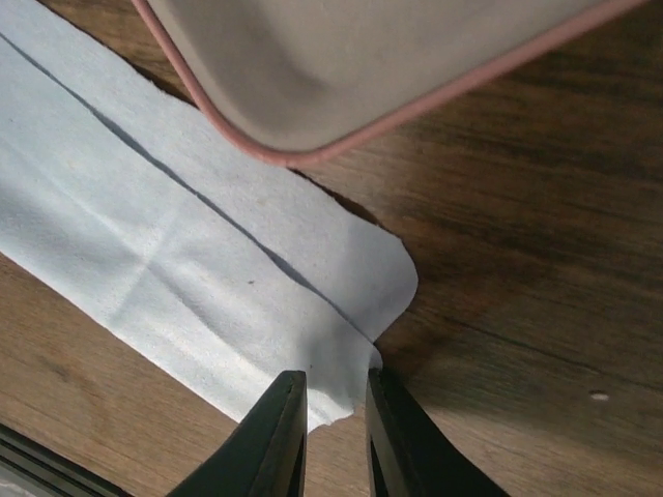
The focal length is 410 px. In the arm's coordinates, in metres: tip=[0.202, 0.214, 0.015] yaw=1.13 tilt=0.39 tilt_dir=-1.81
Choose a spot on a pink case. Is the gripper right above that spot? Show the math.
Pink case: at (576, 25)
Spot straight below the gripper: (343, 380)
Error right in the picture ≈ 0.029 m
Error up in the picture ≈ 0.077 m
Picture right, in the arm's axes = (cos(yaw), sin(yaw)) = (cos(1.13), sin(1.13)) = (0.427, 0.904)
Picture up, in the arm's axes = (-sin(yaw), cos(yaw)) = (-0.904, 0.427)
Move = error right × picture right + error up × picture up = 0.029 × (0.427, 0.904) + 0.077 × (-0.904, 0.427) = (-0.057, 0.059) m
Target = tip + move = (0.202, 0.214) + (-0.057, 0.059) = (0.145, 0.273) m
Distance to move = √((-0.057)² + 0.059²) = 0.082 m
Lined up (within 0.02 m)? 0.082 ≥ 0.02, so no
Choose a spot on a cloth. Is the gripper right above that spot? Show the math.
Cloth: at (210, 258)
Spot straight below the gripper: (343, 380)
Error right in the picture ≈ -0.033 m
Error up in the picture ≈ 0.028 m
Picture right, in the arm's axes = (cos(yaw), sin(yaw)) = (cos(1.13), sin(1.13)) = (0.427, 0.904)
Picture up, in the arm's axes = (-sin(yaw), cos(yaw)) = (-0.904, 0.427)
Move = error right × picture right + error up × picture up = -0.033 × (0.427, 0.904) + 0.028 × (-0.904, 0.427) = (-0.039, -0.018) m
Target = tip + move = (0.202, 0.214) + (-0.039, -0.018) = (0.163, 0.196) m
Distance to move = √((-0.039)² + (-0.018)²) = 0.043 m
Lined up (within 0.02 m)? 0.043 ≥ 0.02, so no
